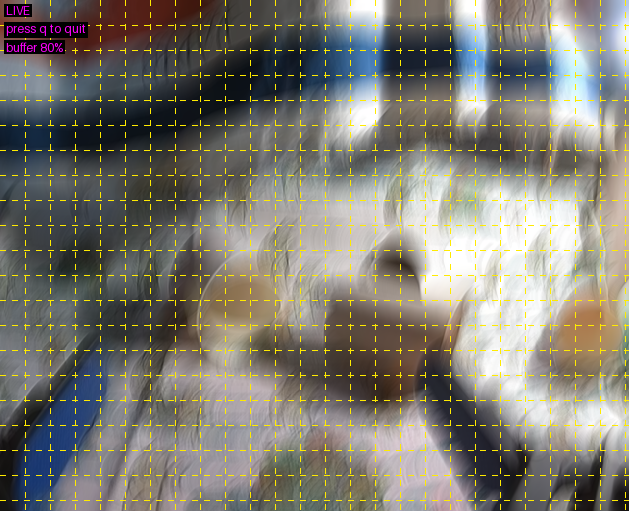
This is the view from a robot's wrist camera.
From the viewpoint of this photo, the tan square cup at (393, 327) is 0.268 meters away.
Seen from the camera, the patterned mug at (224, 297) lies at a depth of 0.335 meters.
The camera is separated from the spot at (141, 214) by 0.398 meters.
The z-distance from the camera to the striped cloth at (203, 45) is 0.320 meters.
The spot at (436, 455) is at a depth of 0.204 meters.
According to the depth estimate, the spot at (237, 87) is 0.298 meters from the camera.
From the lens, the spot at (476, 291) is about 0.467 meters away.
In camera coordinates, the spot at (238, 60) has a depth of 0.297 meters.
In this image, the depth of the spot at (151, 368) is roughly 0.272 meters.
